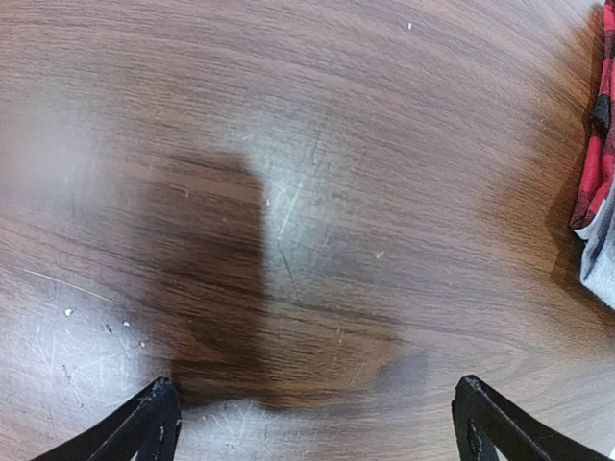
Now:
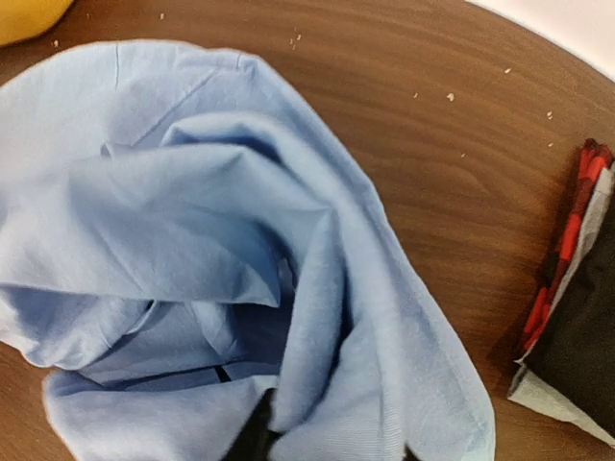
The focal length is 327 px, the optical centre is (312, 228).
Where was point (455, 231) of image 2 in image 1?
[492, 33]
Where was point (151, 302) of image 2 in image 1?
out of view
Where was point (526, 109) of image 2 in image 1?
out of view
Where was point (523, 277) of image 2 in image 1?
[572, 119]
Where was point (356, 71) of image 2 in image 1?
out of view
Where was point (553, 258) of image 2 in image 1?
[606, 101]
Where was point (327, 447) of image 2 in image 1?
moved
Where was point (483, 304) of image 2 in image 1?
[537, 142]
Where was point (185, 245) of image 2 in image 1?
out of view
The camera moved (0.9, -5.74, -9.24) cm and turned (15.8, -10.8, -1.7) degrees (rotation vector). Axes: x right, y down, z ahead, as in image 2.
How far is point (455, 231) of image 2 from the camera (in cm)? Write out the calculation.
Match in image 1: (492, 33)
Lens distortion: too large to triangulate
Depth ≈ 21.1 cm
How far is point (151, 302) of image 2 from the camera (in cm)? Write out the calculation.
Match in image 1: out of view, so can't triangulate
Depth ≈ 16.9 cm
